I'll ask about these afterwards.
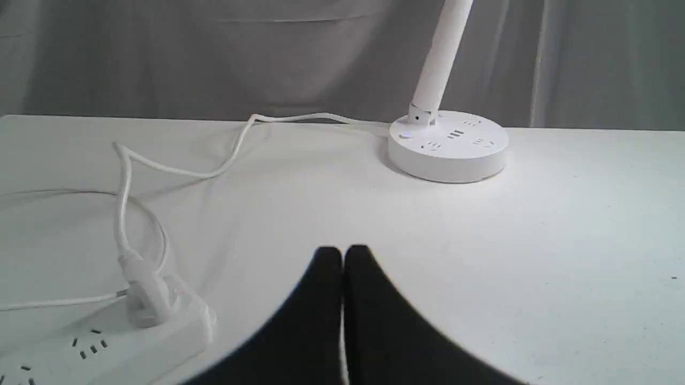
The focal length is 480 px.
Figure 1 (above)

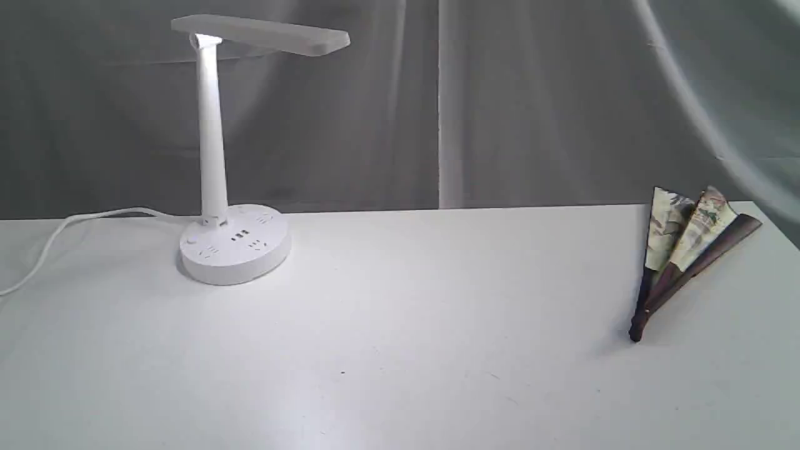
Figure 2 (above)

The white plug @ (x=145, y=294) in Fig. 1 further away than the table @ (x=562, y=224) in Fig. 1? No
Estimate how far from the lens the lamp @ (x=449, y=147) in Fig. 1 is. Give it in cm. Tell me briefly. Looks like 56.9 centimeters.
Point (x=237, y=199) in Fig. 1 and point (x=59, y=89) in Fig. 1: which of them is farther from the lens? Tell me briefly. Probably point (x=59, y=89) in Fig. 1.
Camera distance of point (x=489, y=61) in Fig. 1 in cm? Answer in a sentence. Point (x=489, y=61) in Fig. 1 sits about 124.5 centimeters away.
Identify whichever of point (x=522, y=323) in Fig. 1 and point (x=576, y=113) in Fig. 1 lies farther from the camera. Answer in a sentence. It's point (x=576, y=113) in Fig. 1.
